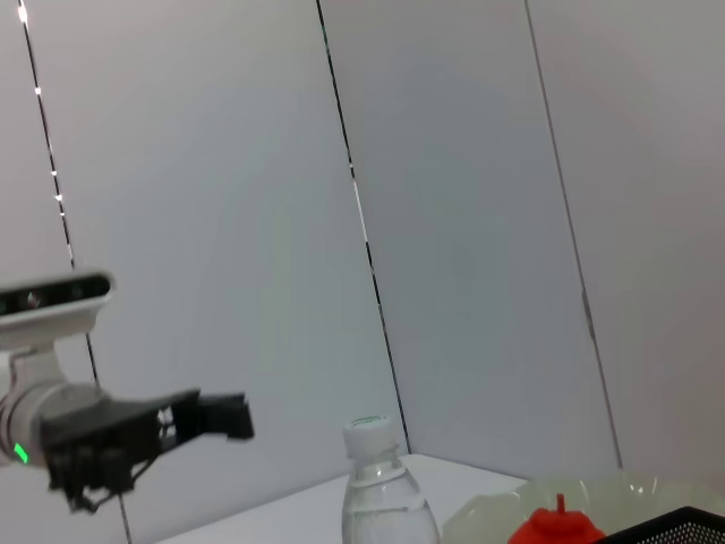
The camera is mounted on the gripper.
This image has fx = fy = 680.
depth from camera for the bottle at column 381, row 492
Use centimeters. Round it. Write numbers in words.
Forty-one centimetres

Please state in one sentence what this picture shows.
The picture shows a clear bottle with a white cap beside a pale, wavy-rimmed container and a red object, with part of a robotic arm at the left and a pale panelled wall behind.

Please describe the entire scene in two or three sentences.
A pale wall made of large panels with dark seams fills most of the view and appears tilted. At the left is a blurry white and black robotic arm with a small green light, and at the bottom centre is a transparent bottle near a white surface. At the lower right are a pale, wavy-rimmed container, a red object with a small stem-like tip, and a black piece with a perforated texture.

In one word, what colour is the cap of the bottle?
White

